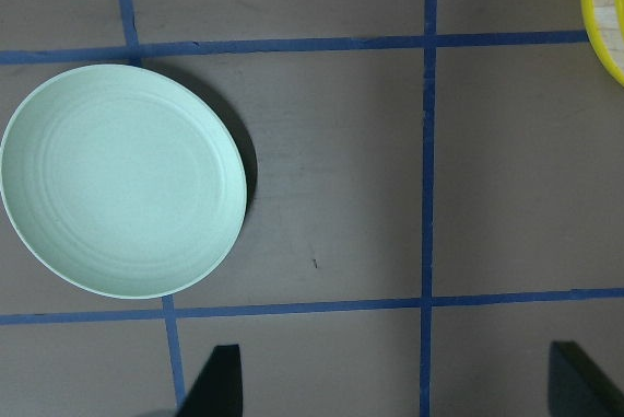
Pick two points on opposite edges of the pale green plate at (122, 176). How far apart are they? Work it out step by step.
Physical size ≈ 19.8 cm
Edge pixels: (122, 66), (122, 297)
Size in pixels = 297 - 66 = 231 px
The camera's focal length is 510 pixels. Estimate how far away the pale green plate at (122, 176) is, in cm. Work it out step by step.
Depth = focal length × physical size / size in pixels = 510 × 19.8 / 231 = 43.7 cm
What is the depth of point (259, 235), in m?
0.453
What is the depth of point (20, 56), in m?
0.406
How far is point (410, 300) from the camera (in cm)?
47.5
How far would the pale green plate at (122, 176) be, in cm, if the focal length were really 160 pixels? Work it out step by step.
Depth = focal length × physical size / size in pixels = 160 × 19.8 / 231 = 13.7 cm
